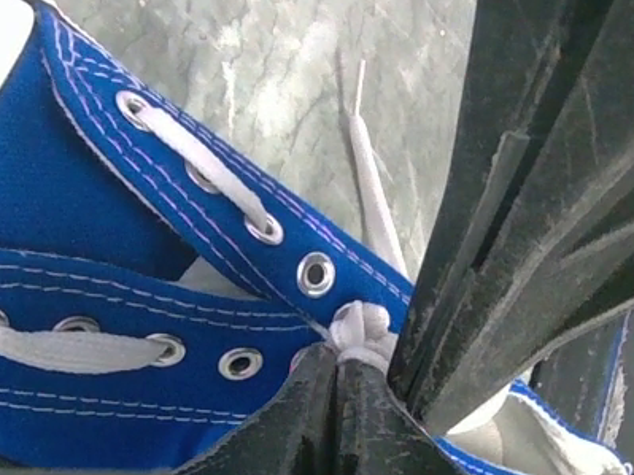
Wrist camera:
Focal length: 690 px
Question: Let me know whether the point at x=436, y=67 is farther from the camera than 20 inches.
a: No
b: Yes
Answer: a

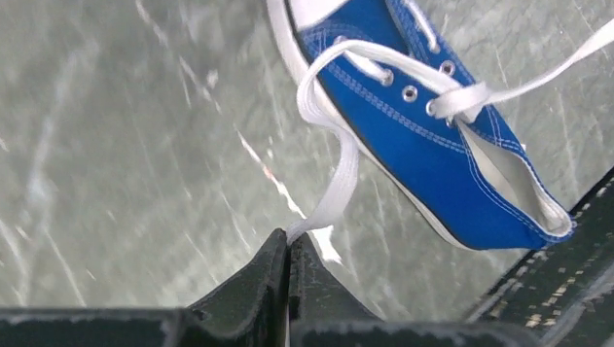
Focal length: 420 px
Question: Let me know whether the point at x=502, y=144 is farther from the camera than 4.2 inches.
a: Yes
b: No
Answer: a

